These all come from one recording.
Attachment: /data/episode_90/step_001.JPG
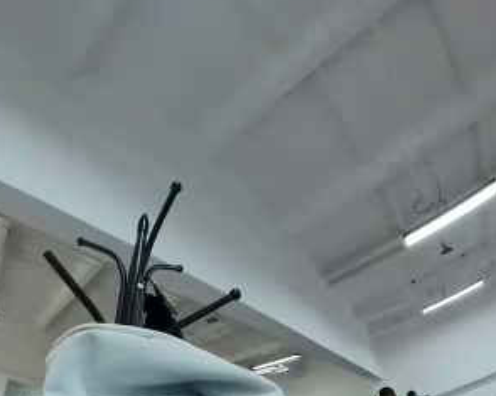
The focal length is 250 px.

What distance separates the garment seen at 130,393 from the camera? Somewhere near 0.07 m.
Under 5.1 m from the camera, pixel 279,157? Yes
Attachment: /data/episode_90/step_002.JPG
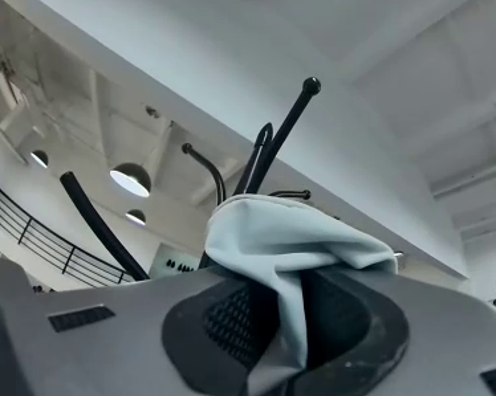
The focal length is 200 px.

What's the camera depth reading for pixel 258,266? It's about 0.09 m away.
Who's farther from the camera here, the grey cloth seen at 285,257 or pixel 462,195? Pixel 462,195.
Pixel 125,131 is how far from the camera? Pixel 125,131 sits about 4.04 m away.
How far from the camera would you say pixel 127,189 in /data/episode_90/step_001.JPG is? It's about 1.46 m away.
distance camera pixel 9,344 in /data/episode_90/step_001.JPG Roughly 3.23 m.
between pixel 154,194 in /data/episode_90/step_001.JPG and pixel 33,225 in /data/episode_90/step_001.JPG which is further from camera That's pixel 154,194 in /data/episode_90/step_001.JPG.
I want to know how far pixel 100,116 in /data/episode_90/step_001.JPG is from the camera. 1.77 m or so.
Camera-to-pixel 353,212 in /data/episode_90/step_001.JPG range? It's 3.49 m away.
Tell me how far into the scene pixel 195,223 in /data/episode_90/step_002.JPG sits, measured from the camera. Estimated at 6.38 m.
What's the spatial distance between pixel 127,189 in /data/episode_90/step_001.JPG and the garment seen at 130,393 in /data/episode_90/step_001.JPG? The distance is about 1.56 m.
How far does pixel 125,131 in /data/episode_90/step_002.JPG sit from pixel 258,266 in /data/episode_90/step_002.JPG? About 4.98 m.
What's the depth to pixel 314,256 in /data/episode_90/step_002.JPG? Depth: 0.09 m.
